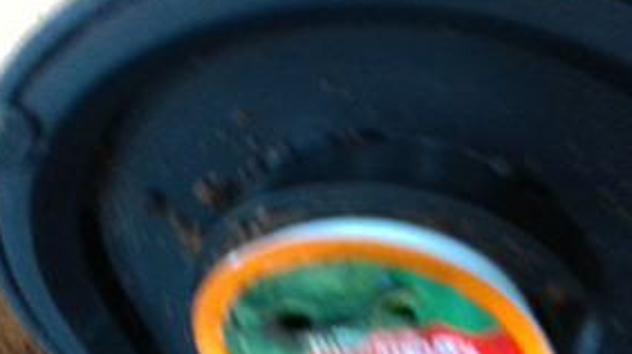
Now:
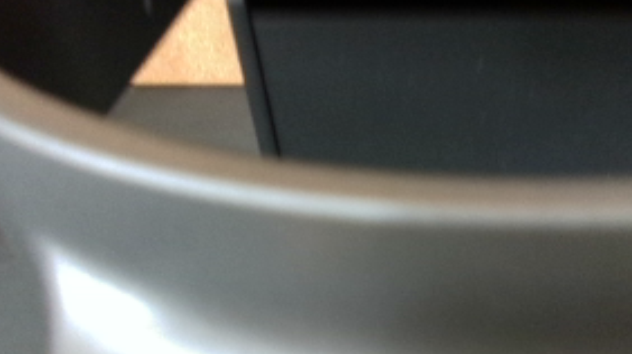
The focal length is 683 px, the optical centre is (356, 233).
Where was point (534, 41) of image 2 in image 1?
out of view
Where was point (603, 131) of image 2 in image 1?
out of view
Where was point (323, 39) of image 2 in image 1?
out of view
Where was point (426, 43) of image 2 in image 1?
out of view
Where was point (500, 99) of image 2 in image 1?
out of view
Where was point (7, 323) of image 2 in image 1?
out of view
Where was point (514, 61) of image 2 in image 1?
out of view
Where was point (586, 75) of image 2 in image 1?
out of view
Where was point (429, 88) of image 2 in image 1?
out of view
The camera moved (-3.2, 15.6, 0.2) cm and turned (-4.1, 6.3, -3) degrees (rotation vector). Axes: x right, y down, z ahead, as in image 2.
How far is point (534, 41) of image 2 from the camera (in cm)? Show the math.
Same point in image 1: out of view, so can't triangulate
Estimated depth ~ 15.3 cm
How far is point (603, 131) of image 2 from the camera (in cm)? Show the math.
Same point in image 1: out of view, so can't triangulate
Estimated depth ~ 16.8 cm
